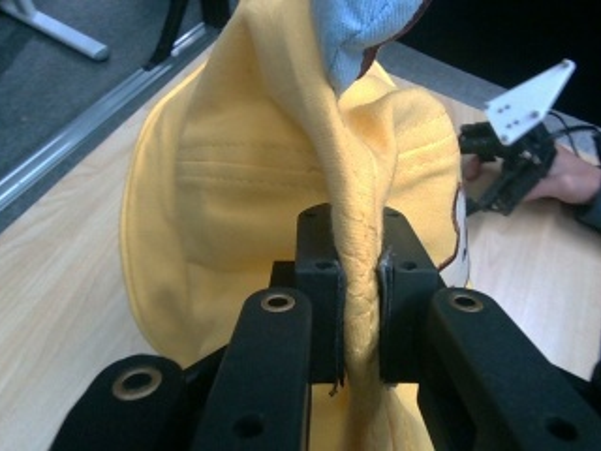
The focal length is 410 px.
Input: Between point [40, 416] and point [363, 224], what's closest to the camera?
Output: Point [363, 224].
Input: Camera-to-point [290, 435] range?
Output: 47 mm.
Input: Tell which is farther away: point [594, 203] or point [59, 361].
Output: Point [594, 203].
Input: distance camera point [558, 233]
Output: 480 mm.
